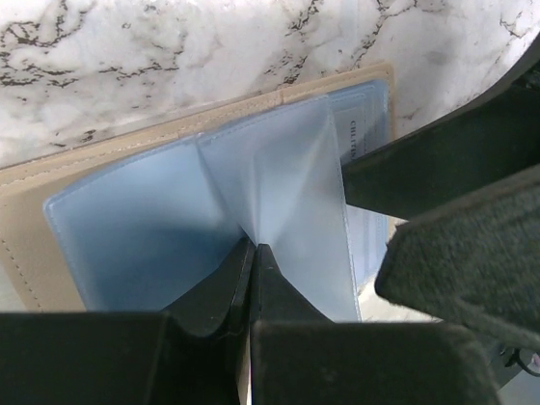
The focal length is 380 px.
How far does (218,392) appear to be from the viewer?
6.1 cm

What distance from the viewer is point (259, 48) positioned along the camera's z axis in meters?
0.131

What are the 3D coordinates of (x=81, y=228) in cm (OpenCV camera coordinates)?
(-5.7, 0.8, 11.4)

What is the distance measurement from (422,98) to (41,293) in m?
0.181

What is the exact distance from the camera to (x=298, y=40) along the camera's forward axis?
0.139 metres

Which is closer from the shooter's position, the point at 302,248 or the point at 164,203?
the point at 164,203

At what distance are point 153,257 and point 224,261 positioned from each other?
2.7 centimetres

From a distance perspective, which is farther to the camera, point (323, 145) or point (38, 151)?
point (323, 145)

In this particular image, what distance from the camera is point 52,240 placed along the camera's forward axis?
0.113 m

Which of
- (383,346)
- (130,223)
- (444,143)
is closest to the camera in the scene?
(383,346)

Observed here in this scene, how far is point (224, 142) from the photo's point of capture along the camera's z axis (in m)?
0.130

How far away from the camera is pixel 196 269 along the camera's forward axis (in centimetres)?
13.7

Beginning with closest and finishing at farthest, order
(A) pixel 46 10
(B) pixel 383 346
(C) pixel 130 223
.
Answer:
(B) pixel 383 346 → (A) pixel 46 10 → (C) pixel 130 223

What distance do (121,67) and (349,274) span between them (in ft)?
0.416

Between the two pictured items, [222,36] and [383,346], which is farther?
[222,36]

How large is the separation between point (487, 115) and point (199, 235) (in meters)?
0.118

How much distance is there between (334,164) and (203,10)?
0.074m

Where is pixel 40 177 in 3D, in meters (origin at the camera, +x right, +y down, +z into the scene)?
(-0.065, -0.007, 0.107)

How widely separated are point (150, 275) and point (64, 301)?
0.028 meters

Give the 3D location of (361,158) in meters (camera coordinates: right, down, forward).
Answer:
(0.037, -0.018, 0.156)

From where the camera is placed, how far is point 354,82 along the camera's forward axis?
0.520ft

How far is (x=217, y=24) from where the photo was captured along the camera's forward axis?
0.121 metres

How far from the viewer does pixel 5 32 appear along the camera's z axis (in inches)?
3.66
